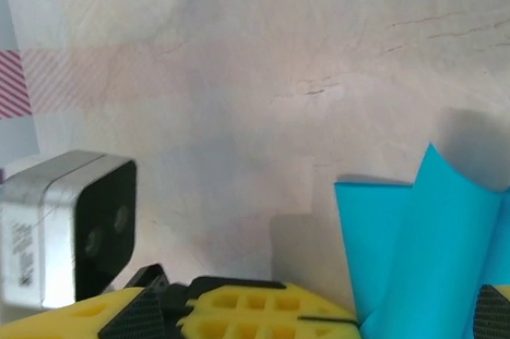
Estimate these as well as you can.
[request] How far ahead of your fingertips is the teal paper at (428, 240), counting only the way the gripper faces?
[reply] 3.0 centimetres
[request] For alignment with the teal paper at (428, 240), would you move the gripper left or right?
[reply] right
